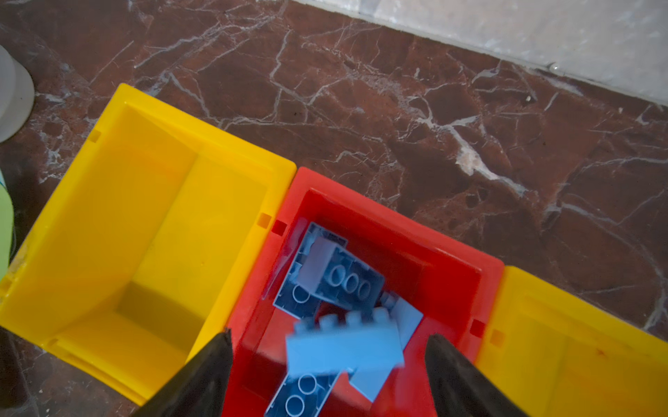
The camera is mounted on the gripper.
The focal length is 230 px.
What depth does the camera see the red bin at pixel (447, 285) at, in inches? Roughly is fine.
6 inches
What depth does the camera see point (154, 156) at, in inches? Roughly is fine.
7 inches
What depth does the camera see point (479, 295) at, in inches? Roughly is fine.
5 inches
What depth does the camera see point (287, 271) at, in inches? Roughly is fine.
7 inches
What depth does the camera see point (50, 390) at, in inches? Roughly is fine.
8 inches
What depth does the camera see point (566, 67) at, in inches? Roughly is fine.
9 inches
